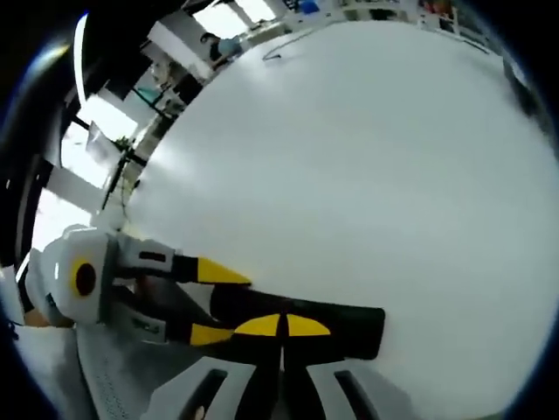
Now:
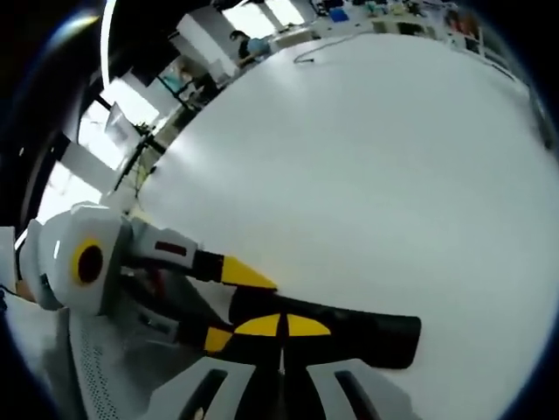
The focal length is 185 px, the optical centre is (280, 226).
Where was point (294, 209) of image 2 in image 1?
[265, 205]
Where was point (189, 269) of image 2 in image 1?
[168, 273]
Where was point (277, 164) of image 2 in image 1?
[247, 163]
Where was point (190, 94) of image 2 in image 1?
[167, 102]
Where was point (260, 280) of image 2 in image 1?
[234, 276]
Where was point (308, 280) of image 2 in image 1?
[282, 271]
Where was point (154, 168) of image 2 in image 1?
[137, 182]
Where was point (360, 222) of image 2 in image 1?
[327, 210]
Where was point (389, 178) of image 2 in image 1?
[355, 162]
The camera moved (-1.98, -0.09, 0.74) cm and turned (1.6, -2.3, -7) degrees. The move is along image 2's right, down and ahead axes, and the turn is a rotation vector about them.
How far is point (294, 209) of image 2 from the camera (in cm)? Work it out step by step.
In image 1: (265, 205)
Lens distortion: small
Corrected for the turn = (265, 205) rotated by (-1.6, 2.3, 7) degrees = (275, 209)
Shift in x = 275 - 294 = -19 px
Pixels from centre = 275 - 280 = -5 px
Depth = (focal length * move right - pixels from centre * move ahead) / shift = (185 * (-1.98) - (-5) * 0.74) / (-19) = (-366.3 - (-3.7)) / (-19) = -362.6 / (-19) = 19.1 cm
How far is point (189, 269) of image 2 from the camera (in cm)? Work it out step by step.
In image 1: (168, 273)
Lens distortion: too large to triangulate
Depth by eye: about 12.4 cm
